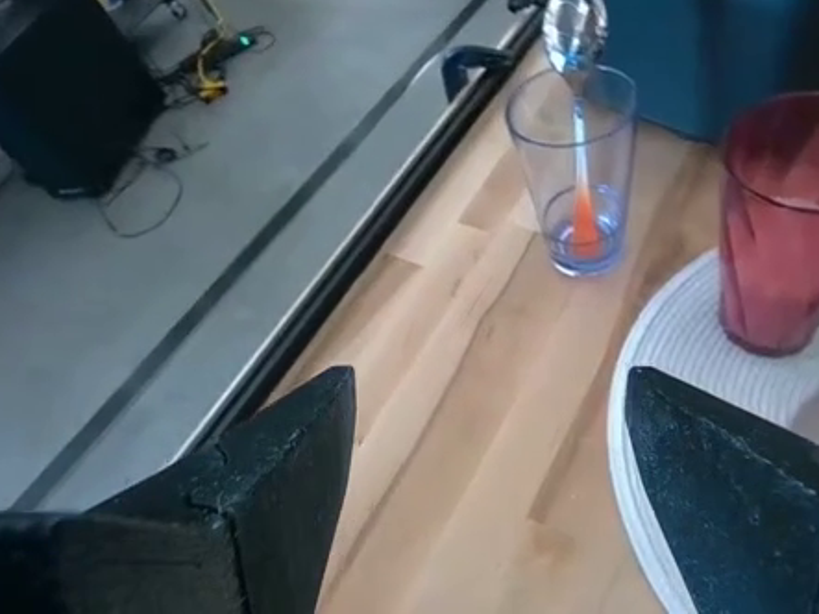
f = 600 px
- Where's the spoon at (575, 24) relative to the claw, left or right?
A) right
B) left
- A
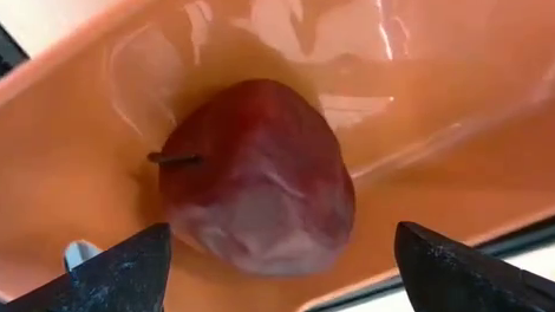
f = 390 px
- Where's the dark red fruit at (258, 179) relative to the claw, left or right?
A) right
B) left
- B
